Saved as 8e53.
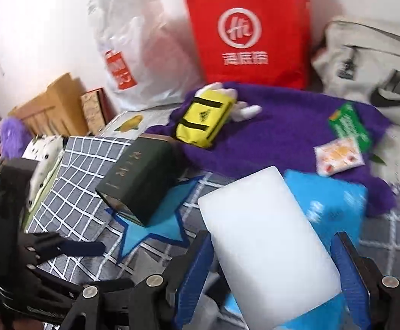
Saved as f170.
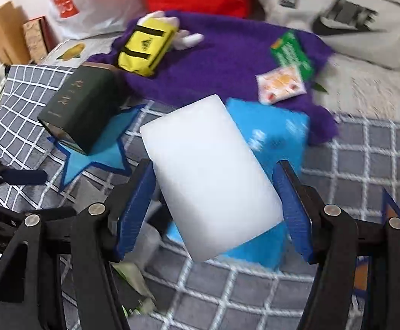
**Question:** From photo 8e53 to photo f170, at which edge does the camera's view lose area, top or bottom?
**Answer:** Top

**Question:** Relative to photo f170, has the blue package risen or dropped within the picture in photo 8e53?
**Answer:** Dropped

